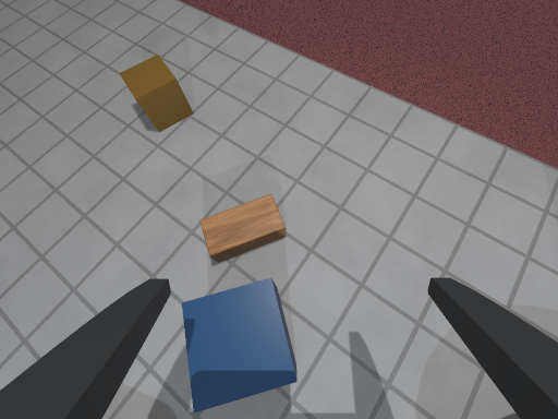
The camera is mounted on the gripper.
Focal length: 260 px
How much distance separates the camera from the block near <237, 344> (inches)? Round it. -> around 6 inches
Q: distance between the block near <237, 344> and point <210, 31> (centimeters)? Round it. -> around 38 centimeters
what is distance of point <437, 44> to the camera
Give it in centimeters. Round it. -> around 155 centimeters
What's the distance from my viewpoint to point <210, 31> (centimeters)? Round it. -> around 34 centimeters
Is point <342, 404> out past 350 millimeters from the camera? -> no
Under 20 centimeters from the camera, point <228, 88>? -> no
